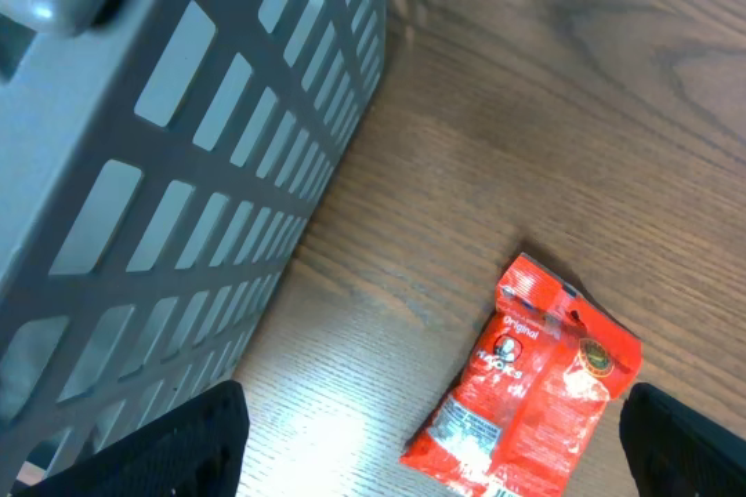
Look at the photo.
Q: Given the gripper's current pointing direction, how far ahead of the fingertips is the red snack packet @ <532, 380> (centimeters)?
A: 15.3 cm
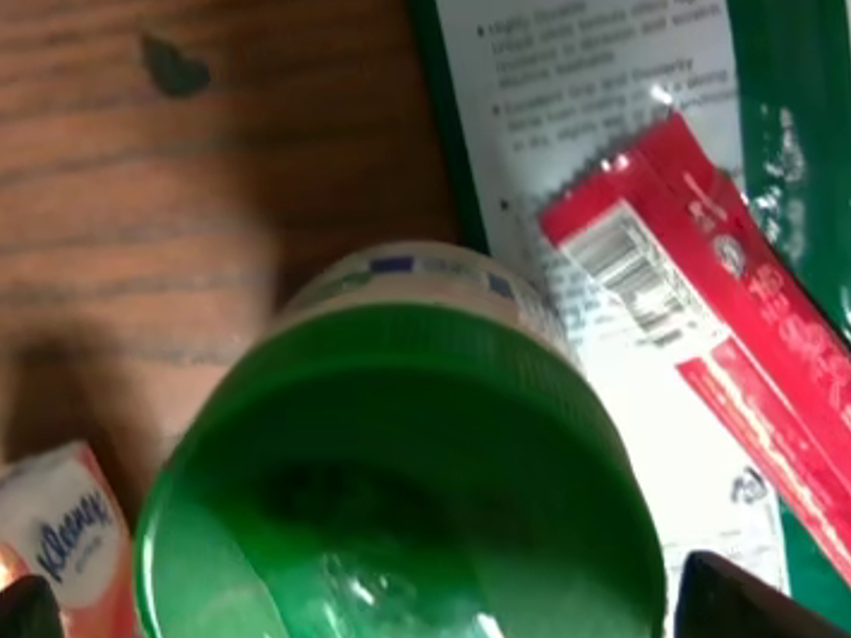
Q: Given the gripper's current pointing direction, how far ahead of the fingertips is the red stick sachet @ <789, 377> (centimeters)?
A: 6.2 cm
